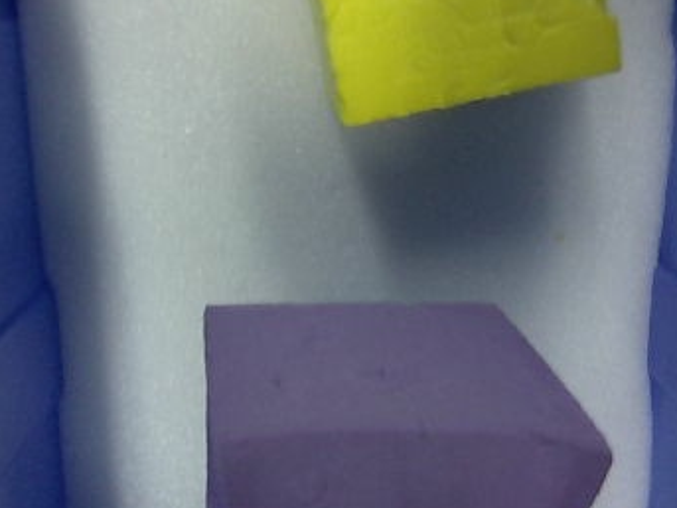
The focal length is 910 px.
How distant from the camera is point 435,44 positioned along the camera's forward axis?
18.2 centimetres

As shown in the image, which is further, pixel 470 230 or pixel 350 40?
pixel 470 230

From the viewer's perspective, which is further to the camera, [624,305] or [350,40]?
[624,305]

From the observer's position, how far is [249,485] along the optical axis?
0.135 meters

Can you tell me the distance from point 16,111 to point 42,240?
0.037m

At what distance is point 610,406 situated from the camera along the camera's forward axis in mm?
271

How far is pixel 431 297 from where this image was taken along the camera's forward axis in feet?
0.856

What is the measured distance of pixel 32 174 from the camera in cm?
24.6

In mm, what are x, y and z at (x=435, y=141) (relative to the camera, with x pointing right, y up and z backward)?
(26, 31, -250)

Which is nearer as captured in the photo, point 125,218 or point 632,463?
point 125,218

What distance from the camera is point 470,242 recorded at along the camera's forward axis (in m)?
0.258

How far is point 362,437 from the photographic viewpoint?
0.444 feet

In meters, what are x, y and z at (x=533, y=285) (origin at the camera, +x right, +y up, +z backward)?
(0.056, -0.009, -0.261)

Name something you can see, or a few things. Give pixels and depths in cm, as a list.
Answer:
- purple block (395, 455): 13.6 cm

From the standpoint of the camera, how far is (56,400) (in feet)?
0.843

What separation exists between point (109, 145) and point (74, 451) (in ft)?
0.298

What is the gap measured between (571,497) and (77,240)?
16.1cm

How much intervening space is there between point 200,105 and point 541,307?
0.367 ft
